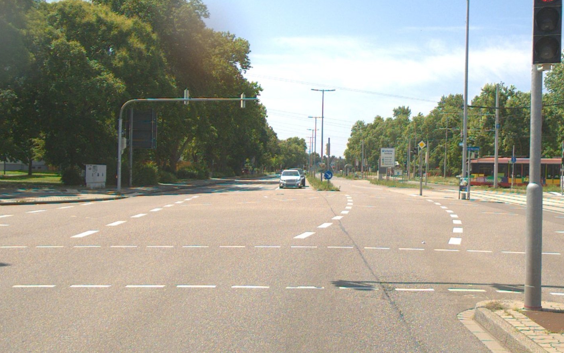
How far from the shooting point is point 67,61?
1528 inches

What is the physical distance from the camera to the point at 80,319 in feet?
21.6

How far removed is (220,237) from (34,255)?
13.5ft

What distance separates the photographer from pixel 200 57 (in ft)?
176

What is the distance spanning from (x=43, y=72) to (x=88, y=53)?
8.36 meters

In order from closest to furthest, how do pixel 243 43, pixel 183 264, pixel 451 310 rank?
pixel 451 310
pixel 183 264
pixel 243 43

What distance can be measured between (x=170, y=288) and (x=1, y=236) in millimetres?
8225

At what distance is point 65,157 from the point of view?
42.8 metres

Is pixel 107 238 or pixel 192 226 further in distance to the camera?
pixel 192 226

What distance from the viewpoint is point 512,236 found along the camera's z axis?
15.7m

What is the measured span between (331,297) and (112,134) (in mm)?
41058

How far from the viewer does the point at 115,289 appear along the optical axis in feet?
27.1

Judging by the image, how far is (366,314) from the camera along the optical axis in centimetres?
672

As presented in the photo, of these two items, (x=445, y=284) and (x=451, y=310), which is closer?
(x=451, y=310)

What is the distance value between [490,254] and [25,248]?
342 inches

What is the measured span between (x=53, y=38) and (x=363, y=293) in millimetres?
35716

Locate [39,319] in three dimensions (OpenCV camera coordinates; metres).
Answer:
(-2.42, 1.36, 6.64)

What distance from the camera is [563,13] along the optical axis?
603 cm

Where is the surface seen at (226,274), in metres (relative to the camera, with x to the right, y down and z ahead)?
(-0.80, 1.34, 9.38)

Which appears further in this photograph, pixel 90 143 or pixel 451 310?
pixel 90 143

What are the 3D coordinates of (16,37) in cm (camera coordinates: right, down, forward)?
(-1435, -714, 3601)

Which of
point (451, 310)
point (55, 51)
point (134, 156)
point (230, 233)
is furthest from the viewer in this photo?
point (134, 156)

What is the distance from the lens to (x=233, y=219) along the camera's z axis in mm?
19600
